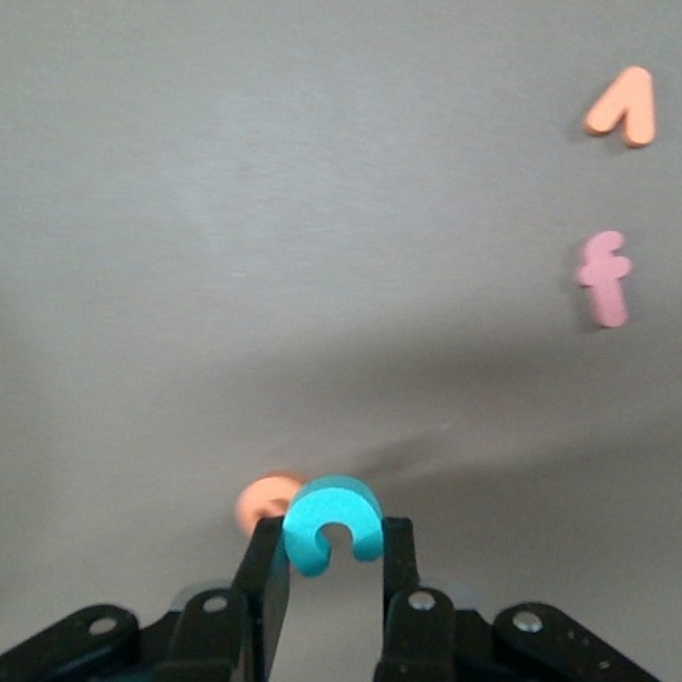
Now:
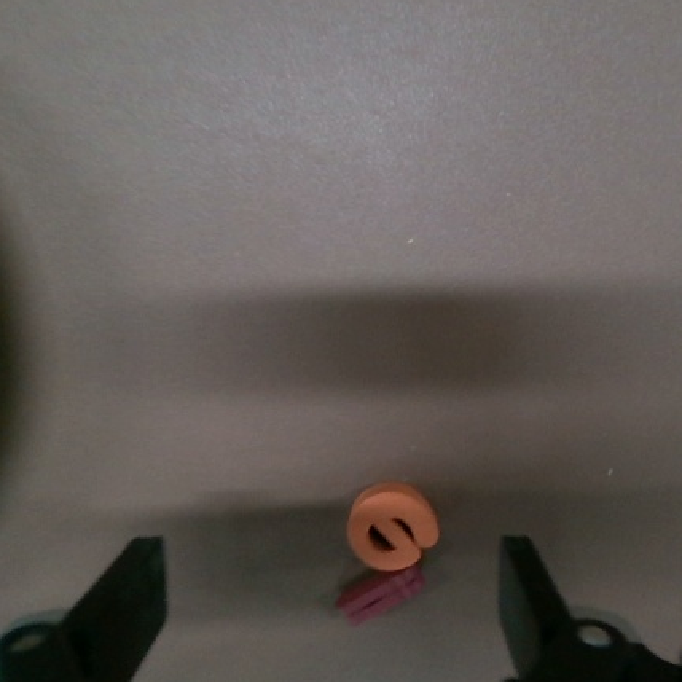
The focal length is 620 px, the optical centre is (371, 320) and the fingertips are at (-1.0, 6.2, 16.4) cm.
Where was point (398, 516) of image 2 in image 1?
[281, 499]
